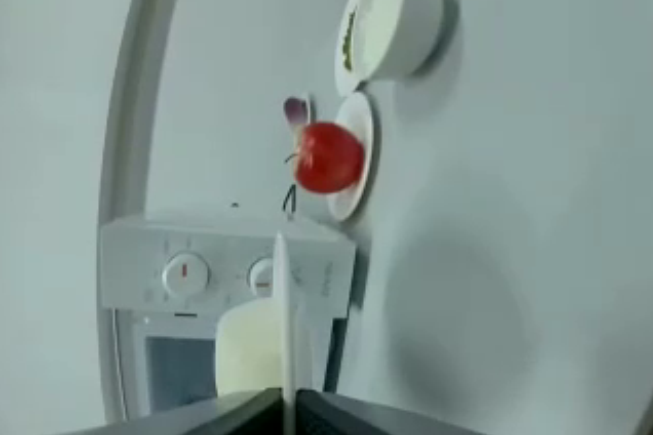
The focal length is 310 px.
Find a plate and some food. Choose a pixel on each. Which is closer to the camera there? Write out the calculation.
Plate: pixel (354, 115), depth: about 35.0 cm
Food: pixel (331, 156), depth: about 31.6 cm
Depths: 31.6 < 35.0
Answer: food
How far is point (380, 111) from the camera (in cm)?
29.9
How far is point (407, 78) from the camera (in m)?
0.25
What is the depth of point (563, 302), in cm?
10.8
